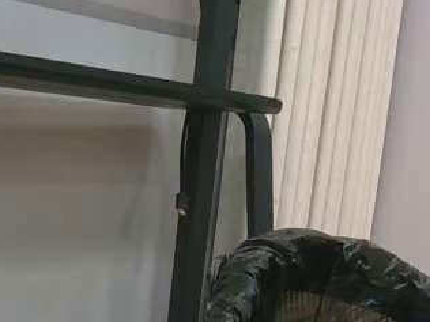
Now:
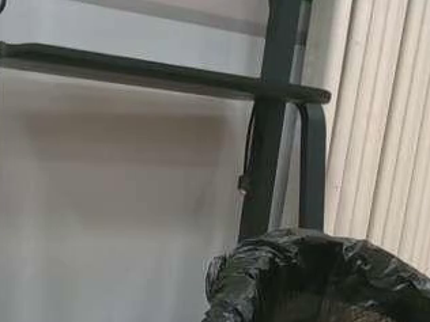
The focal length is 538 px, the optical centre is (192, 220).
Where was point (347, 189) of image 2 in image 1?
[286, 203]
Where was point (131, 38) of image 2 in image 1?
[45, 39]
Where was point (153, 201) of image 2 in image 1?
[76, 226]
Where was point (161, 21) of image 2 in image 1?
[79, 19]
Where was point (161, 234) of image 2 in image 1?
[86, 262]
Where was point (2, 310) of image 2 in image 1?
out of view
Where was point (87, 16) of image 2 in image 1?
out of view
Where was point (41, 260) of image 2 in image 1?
out of view
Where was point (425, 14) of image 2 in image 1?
[353, 20]
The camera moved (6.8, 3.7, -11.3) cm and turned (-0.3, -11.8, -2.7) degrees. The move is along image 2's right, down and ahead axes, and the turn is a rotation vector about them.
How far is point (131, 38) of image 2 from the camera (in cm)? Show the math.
Same point in image 1: (45, 39)
Lens distortion: small
Corrected for the turn = (45, 39) rotated by (0.3, 11.8, 2.7) degrees = (167, 38)
Parallax in x = 167 - 131 = 36 px
Pixels from centre = 167 - 192 = -25 px
Depth = (focal length * move right - pixels from centre * move ahead) / parallax = (538 * 6.8 - (-25) * (-11.3)) / 36 = (3658.4 - 282.5) / 36 = 3375.9 / 36 = 93.8 cm
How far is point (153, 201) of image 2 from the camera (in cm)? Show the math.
Same point in image 1: (76, 226)
Lens distortion: small
Corrected for the turn = (76, 226) rotated by (0.3, 11.8, 2.7) degrees = (188, 220)
Parallax in x = 188 - 153 = 35 px
Pixels from centre = 188 - 192 = -4 px
Depth = (focal length * move right - pixels from centre * move ahead) / parallax = (538 * 6.8 - (-4) * (-11.3)) / 35 = (3658.4 - 45.2) / 35 = 3613.2 / 35 = 103.2 cm
